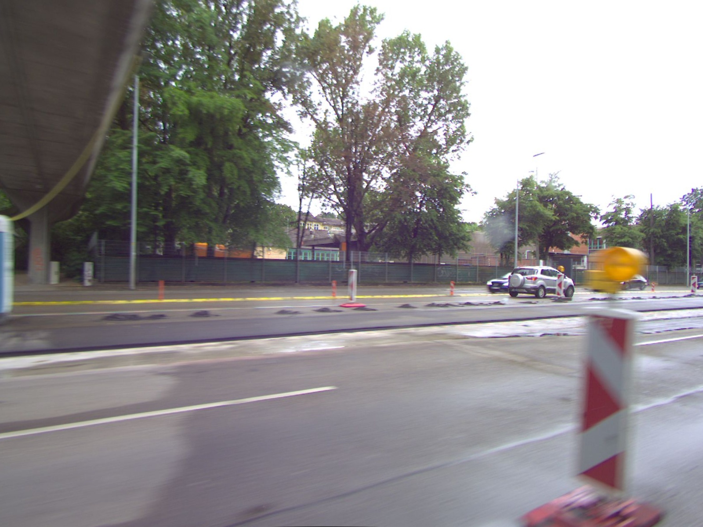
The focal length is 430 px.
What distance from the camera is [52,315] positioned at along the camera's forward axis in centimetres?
1021

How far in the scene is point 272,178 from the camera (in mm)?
24879

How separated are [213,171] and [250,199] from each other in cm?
428

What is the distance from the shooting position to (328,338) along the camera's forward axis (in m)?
8.79

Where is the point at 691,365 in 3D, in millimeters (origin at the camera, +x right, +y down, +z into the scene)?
(5432, 1569, 7217)

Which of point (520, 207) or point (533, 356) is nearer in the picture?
point (533, 356)

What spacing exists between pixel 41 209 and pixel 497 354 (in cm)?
2395

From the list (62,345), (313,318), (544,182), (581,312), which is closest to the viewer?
(581,312)

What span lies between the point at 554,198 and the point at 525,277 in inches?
981

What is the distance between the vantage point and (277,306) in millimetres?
13386

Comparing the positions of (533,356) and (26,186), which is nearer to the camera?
(533,356)

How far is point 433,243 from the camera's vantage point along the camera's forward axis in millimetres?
36711

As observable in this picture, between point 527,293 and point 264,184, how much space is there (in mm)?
14916

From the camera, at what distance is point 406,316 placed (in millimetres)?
12159

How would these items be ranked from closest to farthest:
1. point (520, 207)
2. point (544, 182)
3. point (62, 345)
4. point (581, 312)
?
point (581, 312) → point (62, 345) → point (520, 207) → point (544, 182)

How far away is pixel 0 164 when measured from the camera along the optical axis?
16083 millimetres

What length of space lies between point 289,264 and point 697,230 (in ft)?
193

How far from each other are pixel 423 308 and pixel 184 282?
1550cm

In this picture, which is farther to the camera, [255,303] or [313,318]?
[255,303]

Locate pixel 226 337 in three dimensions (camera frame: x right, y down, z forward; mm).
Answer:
(-2473, 1408, 8384)

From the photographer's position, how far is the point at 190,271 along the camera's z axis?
25.3m

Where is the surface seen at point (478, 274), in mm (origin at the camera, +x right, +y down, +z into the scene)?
(11193, 966, 39019)

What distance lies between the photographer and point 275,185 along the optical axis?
26.6 m
